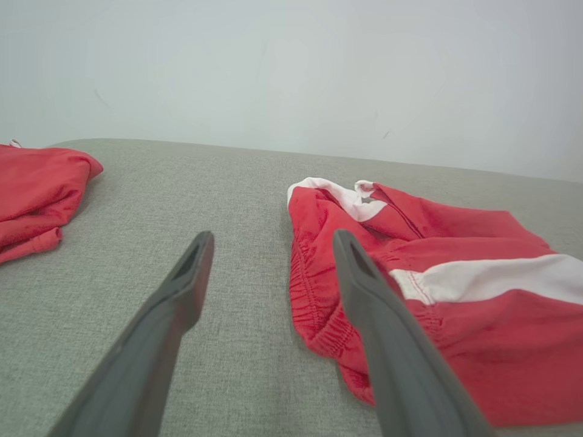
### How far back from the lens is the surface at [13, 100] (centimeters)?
I'd say 56.5 cm.

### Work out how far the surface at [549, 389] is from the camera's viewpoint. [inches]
I'd say 6.9 in.

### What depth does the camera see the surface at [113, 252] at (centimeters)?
The camera is 23.0 cm from the surface at [113, 252].

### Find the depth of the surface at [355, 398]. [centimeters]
The depth is 17.1 cm.

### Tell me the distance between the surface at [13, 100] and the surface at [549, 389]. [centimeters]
approx 90.8 cm

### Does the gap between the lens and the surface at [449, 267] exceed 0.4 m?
no

